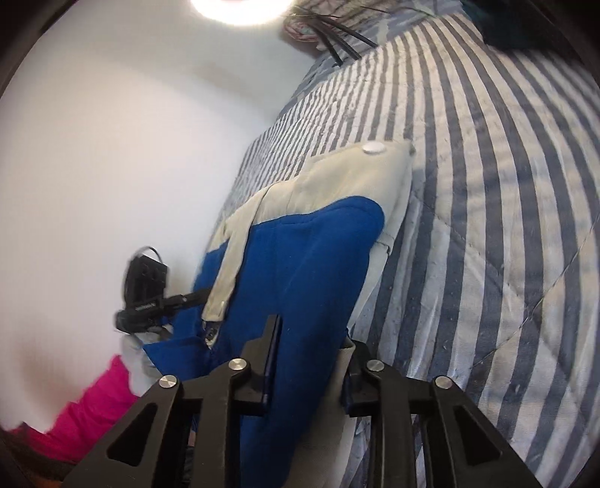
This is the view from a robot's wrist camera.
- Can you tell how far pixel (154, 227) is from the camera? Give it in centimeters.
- roughly 51.2 cm
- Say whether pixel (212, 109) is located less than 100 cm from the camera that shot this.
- yep
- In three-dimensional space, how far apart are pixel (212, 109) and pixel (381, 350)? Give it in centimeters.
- roughly 80.0 cm
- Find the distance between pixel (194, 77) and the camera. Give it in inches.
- roughly 21.6 in
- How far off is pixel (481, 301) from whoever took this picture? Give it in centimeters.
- roughly 8.7 cm
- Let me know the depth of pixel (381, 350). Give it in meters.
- roughly 0.124 m
